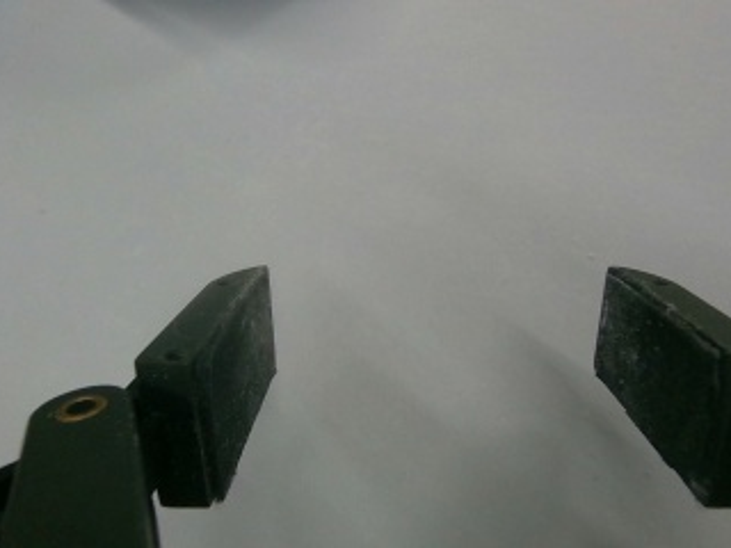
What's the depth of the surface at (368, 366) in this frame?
It's about 4.6 inches away.
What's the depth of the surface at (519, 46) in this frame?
It's about 7.0 inches away.
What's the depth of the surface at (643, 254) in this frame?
It's about 4.9 inches away.
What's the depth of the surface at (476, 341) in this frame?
It's about 4.6 inches away.
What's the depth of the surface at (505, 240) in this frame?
It's about 5.2 inches away.
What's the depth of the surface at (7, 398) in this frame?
It's about 4.9 inches away.
